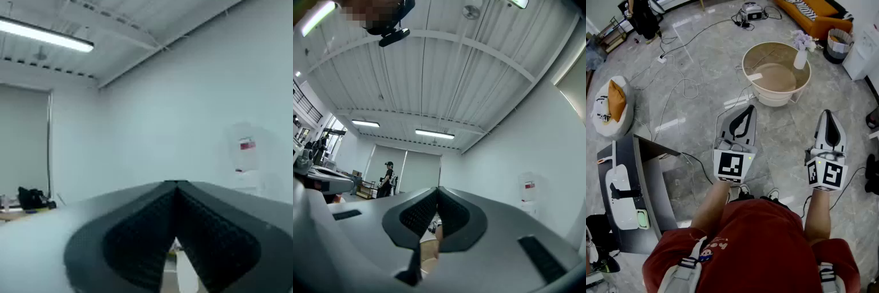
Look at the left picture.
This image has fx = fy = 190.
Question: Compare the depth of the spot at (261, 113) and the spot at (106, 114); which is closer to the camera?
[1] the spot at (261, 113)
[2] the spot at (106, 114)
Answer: 1

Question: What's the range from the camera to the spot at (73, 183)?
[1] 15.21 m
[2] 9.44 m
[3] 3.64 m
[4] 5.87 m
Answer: 3

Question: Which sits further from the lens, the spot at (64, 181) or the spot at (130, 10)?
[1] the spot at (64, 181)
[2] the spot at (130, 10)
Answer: 1

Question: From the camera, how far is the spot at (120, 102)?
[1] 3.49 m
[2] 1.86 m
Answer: 1

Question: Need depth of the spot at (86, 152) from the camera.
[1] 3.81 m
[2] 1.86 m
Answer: 1

